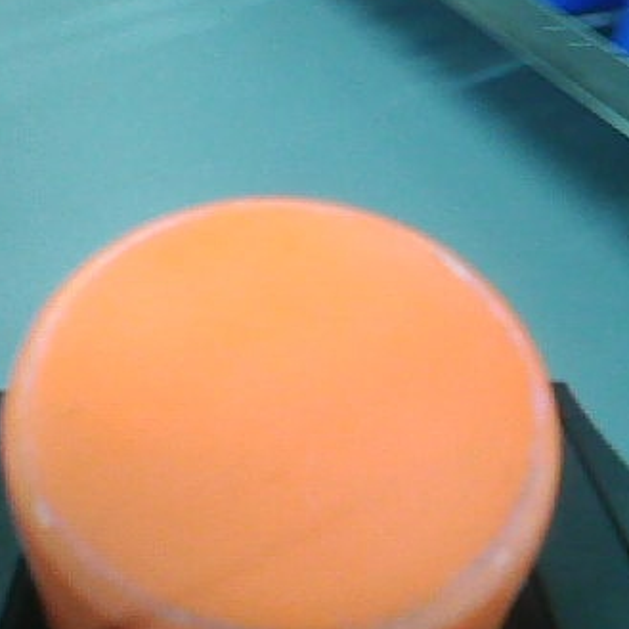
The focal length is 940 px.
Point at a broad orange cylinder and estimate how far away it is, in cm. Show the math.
Position in the image: (280, 413)
Endpoints: (0, 438), (561, 438)
Apparent size = 561 − 0 = 561 px
Real size ≈ 5.5 cm
Depth = focal length × real size ÷ apparent size = 940 × 5.5 ÷ 561 = 9.2 cm
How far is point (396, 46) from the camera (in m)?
2.066
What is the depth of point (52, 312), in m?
0.103
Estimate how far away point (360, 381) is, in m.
0.095
